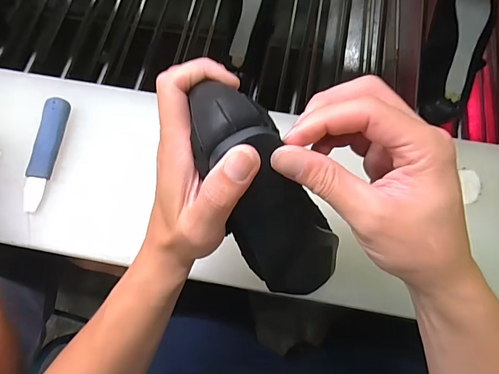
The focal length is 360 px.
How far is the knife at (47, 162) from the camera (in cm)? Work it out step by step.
Edges: (60, 98), (28, 213)
Real size across the view ≈ 15.7 cm
Size in pixels = sqrt((60 - 28)^2 + (213 - 98)^2) = 119 px
Distance = focal length * real size / size in pixels = 360 * 15.7 / 119 = 47.5 cm
